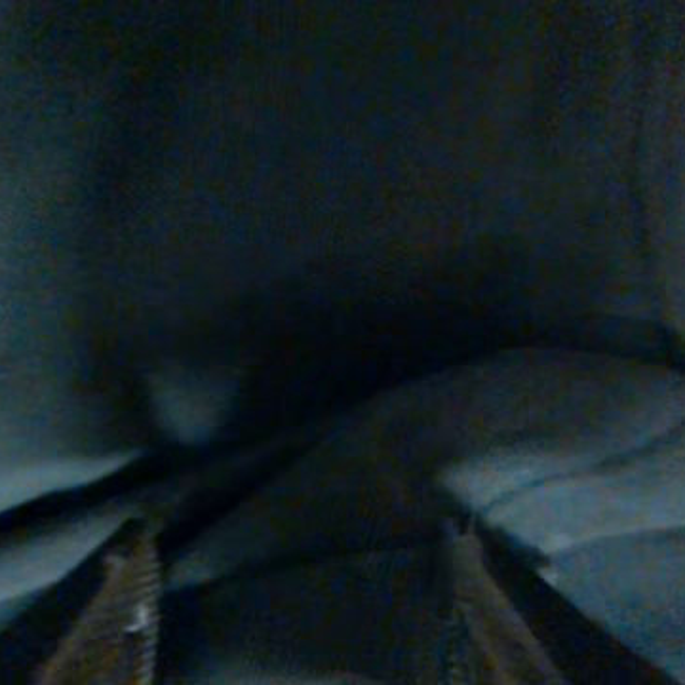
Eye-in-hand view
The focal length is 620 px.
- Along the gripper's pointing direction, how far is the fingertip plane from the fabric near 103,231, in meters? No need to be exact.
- 0.03 m
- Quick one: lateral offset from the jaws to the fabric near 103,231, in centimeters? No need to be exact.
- 3 cm to the left
